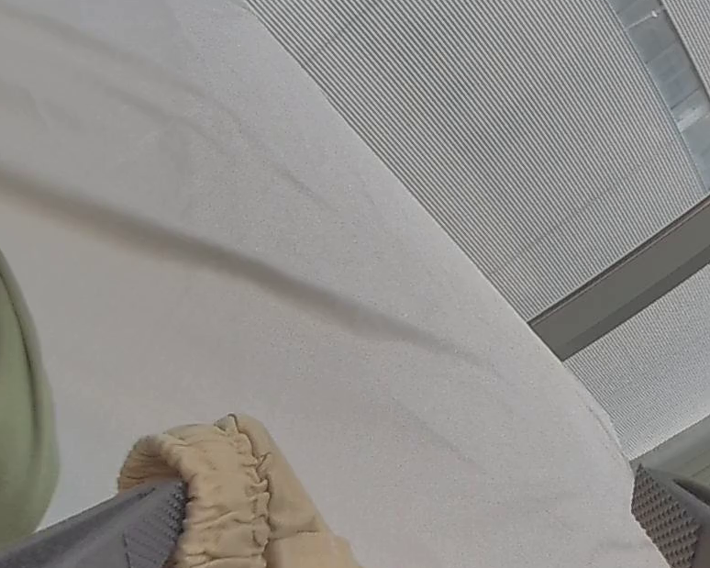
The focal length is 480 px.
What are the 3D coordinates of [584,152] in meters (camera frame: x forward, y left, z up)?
(1.117, -0.594, 0.337)

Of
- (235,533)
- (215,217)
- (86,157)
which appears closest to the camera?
(235,533)

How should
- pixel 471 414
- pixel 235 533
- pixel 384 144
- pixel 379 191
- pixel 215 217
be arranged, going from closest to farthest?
1. pixel 235 533
2. pixel 215 217
3. pixel 471 414
4. pixel 379 191
5. pixel 384 144

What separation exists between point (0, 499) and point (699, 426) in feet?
6.391

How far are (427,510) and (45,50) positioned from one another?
0.486 m

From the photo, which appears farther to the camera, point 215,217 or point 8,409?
point 215,217

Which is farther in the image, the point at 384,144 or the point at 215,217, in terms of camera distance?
the point at 384,144

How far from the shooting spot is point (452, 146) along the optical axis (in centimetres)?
113.0

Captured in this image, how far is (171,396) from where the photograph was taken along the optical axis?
10.34 inches

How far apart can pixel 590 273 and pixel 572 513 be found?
33.77 inches

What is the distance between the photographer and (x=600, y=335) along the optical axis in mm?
1295

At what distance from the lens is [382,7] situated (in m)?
0.960

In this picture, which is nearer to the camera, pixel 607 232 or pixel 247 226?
pixel 247 226

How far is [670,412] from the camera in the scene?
4.848ft

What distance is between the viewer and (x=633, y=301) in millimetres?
1227

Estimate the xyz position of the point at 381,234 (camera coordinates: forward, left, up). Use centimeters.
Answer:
(71.0, -3.9, 7.4)

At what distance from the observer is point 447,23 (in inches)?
38.27

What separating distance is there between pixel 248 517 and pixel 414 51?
1.088 meters

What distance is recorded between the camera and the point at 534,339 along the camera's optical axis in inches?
47.23

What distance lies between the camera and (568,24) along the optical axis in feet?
3.111

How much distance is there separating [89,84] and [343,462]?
13.99 inches

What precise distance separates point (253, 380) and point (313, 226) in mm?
248

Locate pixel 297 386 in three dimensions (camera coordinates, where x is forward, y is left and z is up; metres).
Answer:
(0.357, 0.044, -0.077)
